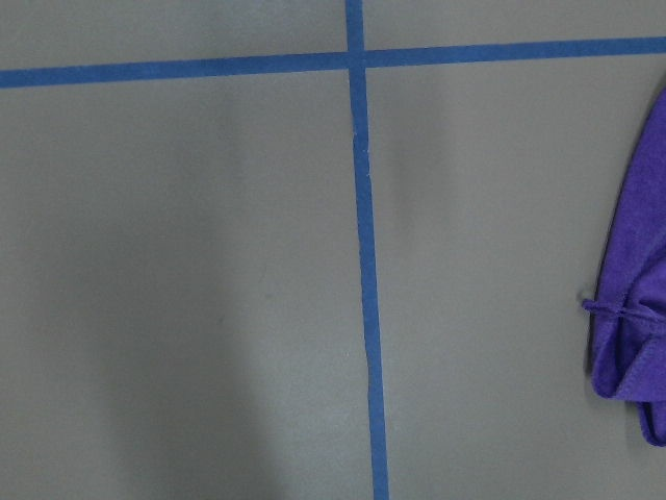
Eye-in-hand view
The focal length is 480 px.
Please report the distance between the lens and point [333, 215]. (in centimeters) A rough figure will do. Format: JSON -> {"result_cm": 30}
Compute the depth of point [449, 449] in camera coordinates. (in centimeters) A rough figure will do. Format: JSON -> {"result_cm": 32}
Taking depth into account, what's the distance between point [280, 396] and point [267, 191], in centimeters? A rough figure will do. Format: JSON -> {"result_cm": 13}
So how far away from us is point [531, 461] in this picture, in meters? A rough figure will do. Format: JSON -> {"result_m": 0.32}
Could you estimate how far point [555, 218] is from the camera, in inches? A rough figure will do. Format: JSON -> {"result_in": 12}
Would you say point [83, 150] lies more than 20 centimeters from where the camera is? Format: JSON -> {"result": true}
